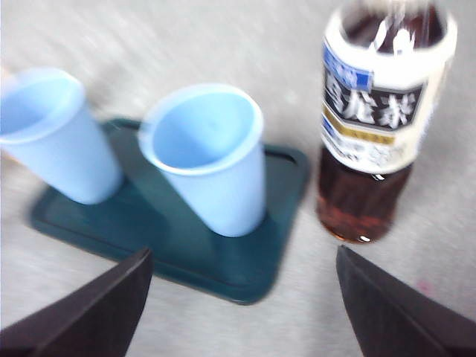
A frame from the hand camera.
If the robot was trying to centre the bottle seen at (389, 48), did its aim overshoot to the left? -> Yes
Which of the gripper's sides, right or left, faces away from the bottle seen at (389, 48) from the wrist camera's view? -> Left
